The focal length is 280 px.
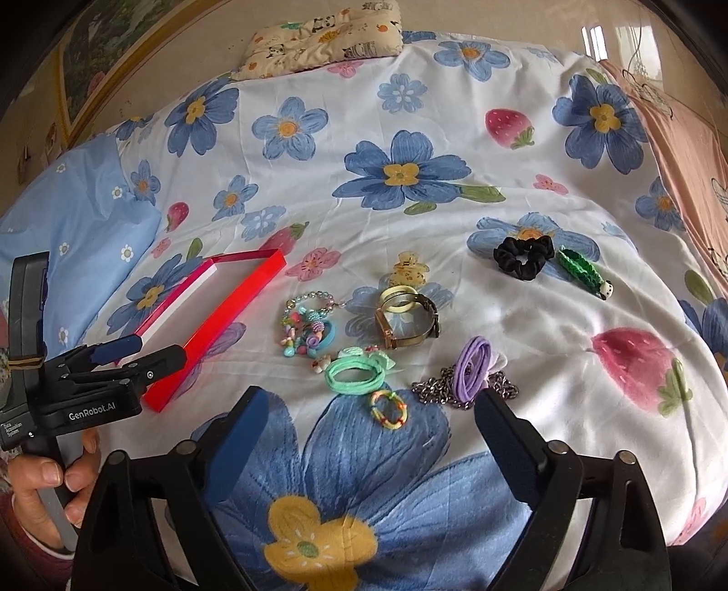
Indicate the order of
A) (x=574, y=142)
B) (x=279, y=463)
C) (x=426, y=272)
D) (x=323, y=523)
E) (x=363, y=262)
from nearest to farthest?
1. (x=323, y=523)
2. (x=279, y=463)
3. (x=426, y=272)
4. (x=363, y=262)
5. (x=574, y=142)

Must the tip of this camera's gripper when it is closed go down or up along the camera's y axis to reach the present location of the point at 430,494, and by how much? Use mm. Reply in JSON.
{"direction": "down", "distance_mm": 75}

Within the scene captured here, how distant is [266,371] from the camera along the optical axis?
0.25 m

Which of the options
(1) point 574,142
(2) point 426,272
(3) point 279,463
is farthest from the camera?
(1) point 574,142

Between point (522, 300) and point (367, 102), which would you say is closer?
point (522, 300)

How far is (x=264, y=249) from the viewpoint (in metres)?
0.45

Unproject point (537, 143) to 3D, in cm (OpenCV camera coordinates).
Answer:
(37.6, -37.6, 45.9)

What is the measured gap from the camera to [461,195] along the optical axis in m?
0.43

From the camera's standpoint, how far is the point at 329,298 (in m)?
0.31

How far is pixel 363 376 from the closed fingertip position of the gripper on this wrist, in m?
0.10

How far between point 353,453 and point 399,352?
97mm

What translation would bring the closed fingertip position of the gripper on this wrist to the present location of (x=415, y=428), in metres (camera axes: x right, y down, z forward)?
(0.031, 0.045, 0.053)

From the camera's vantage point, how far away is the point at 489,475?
0.14m

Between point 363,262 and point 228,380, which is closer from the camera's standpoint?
point 228,380

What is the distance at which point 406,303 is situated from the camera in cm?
28.3

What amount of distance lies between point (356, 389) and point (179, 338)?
0.29 meters

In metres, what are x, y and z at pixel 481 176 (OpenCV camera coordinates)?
(0.214, -0.258, 0.460)

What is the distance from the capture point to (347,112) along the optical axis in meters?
0.52

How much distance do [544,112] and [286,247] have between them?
0.63 meters

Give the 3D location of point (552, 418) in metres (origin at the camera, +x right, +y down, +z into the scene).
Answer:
(0.129, 0.076, 0.157)

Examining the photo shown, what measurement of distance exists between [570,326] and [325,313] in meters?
0.25

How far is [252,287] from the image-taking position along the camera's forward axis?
35.1cm

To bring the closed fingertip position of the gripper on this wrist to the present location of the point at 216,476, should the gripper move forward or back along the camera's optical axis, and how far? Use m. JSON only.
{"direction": "back", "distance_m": 0.064}

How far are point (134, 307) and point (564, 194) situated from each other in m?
0.89

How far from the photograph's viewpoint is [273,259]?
380 mm

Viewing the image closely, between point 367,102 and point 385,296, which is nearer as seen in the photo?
point 385,296

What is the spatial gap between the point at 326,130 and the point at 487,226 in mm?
437
